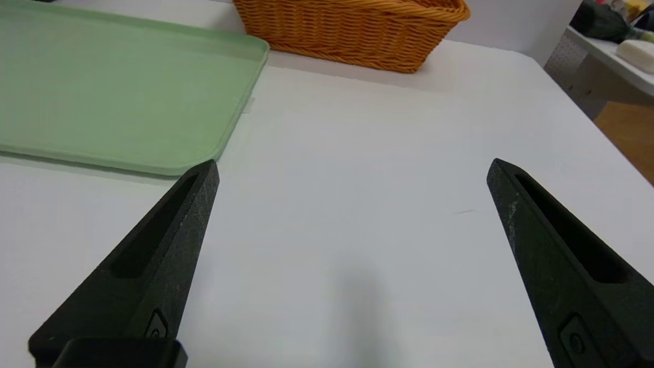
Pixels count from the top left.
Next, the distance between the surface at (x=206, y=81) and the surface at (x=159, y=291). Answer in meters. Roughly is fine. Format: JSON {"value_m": 0.33}
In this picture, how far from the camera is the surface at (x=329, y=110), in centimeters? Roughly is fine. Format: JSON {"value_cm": 36}
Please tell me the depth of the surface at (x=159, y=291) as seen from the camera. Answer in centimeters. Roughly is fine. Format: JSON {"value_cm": 7}
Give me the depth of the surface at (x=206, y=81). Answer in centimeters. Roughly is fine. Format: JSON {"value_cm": 37}
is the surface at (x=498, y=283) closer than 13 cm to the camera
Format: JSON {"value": false}
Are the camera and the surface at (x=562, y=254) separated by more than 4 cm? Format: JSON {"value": true}
